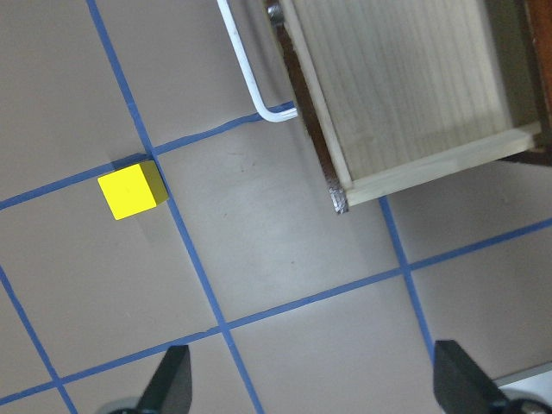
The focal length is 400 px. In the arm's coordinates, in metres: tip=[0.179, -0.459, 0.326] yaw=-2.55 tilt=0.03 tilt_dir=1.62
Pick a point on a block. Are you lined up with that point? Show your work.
Block: pixel (133, 190)
Spot straight below the gripper: (294, 218)
Gap right in the picture ≈ -0.173 m
Gap up in the picture ≈ 0.042 m
Picture right, in the arm's axes = (cos(yaw), sin(yaw)) = (cos(-2.55), sin(-2.55)) = (-0.830, -0.558)
Picture up, in the arm's axes = (-sin(yaw), cos(yaw)) = (0.558, -0.830)
Move = gap right · picture right + gap up · picture up = -0.173 · (-0.830, -0.558) + 0.042 · (0.558, -0.830) = (0.167, 0.062) m
Target = tip + move = (0.179, -0.459) + (0.167, 0.062) = (0.346, -0.397) m
Length of the move = √(0.167² + 0.062²) = 0.178 m
Lined up (within 0.02 m)? 0.178 ≥ 0.02, so no
